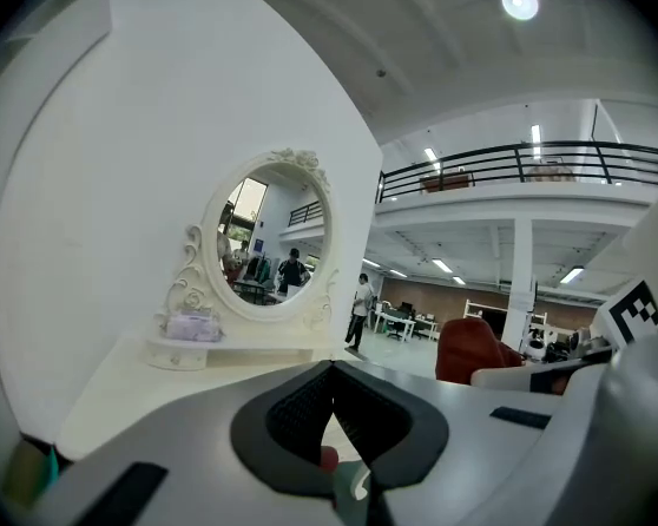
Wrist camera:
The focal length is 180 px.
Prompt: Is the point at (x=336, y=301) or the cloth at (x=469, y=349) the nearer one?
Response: the cloth at (x=469, y=349)

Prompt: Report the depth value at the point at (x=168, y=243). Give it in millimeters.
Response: about 422 millimeters

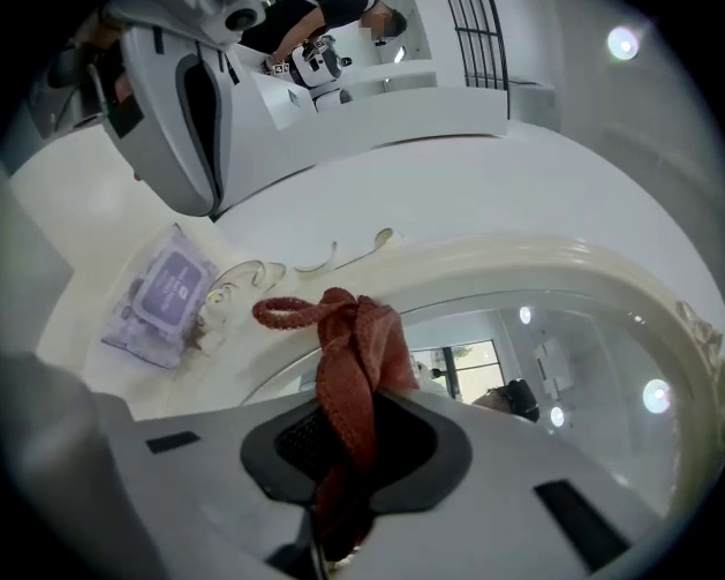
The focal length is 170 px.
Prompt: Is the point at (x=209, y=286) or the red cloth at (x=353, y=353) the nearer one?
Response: the red cloth at (x=353, y=353)

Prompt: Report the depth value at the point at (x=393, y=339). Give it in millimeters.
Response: about 107 millimeters

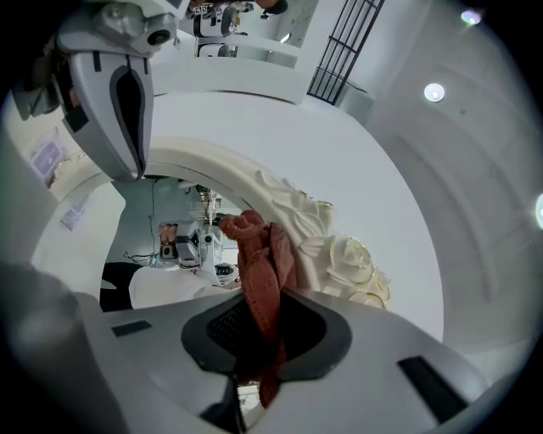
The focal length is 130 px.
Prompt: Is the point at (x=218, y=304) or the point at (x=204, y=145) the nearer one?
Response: the point at (x=218, y=304)

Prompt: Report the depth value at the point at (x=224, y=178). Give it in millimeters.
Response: about 164 millimeters

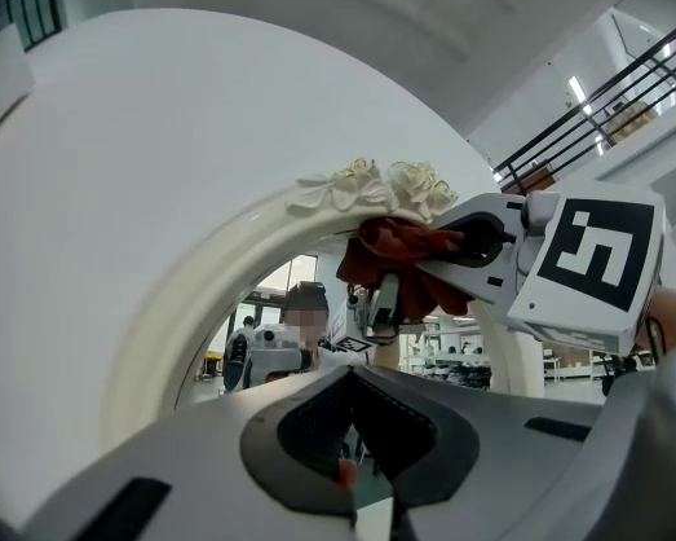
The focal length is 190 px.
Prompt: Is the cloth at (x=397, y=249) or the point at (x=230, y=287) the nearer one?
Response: the point at (x=230, y=287)

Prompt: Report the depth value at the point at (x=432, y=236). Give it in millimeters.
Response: about 156 millimeters

